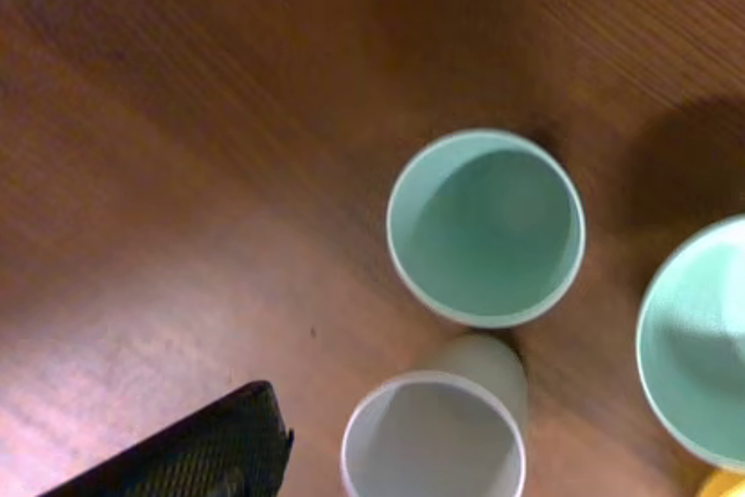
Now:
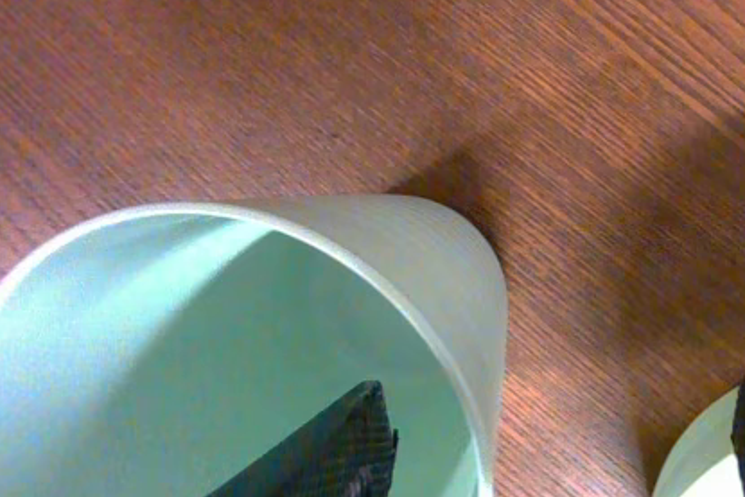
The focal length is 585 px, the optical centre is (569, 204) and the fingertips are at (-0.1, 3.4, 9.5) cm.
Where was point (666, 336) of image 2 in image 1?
[653, 224]
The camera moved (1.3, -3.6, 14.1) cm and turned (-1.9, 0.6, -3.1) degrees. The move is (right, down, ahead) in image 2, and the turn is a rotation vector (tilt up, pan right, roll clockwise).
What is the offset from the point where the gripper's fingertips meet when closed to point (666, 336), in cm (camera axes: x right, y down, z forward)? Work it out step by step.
In image 1: (653, 224)
Lens distortion: small
Without the rotation = (653, 224) rotated by (1.9, -0.6, 3.1) degrees = (646, 209)
Shift in y = 209 - 336 = -127 px
Pixels from centre = 209 - 204 = 5 px
Depth = (focal length * move down - pixels from centre * move ahead) / shift = (585 * (-3.6) - 5 * 14.1) / (-127) = (-2106 - 70.5) / (-127) = -2176.5 / (-127) = 17.1 cm
Right of the camera = (x - centre x) * depth / focal length = (666 - 569) * 17.1 / 585 = 2.8 cm
Down from the camera = (y - centre y) * depth / focal length = (336 - 204) * 17.1 / 585 = 3.9 cm
Offset = (right, down, depth) - fingertips = (2.8, 3.9, 17.1) - (-0.1, 3.4, 9.5) = (2.9, 0.5, 7.6) cm
Is that point where the fingertips would close? no
